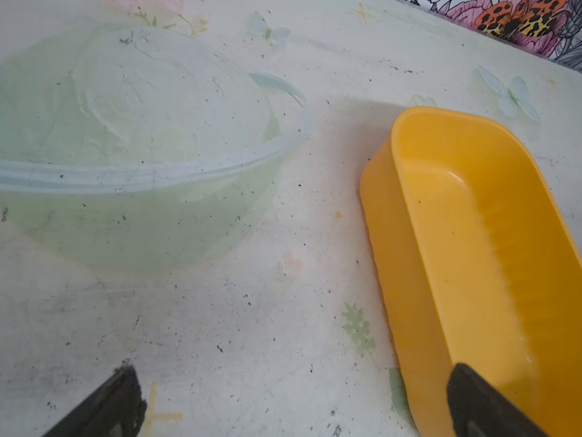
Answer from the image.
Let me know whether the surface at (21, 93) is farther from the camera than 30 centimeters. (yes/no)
No

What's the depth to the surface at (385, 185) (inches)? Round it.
The distance between the lens and the surface at (385, 185) is 9 inches.

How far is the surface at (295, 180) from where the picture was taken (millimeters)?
In camera coordinates, the surface at (295, 180) has a depth of 261 millimeters.

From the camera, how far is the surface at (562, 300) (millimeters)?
The estimated depth of the surface at (562, 300) from the camera is 257 millimeters.

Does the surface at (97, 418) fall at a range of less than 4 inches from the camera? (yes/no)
Yes

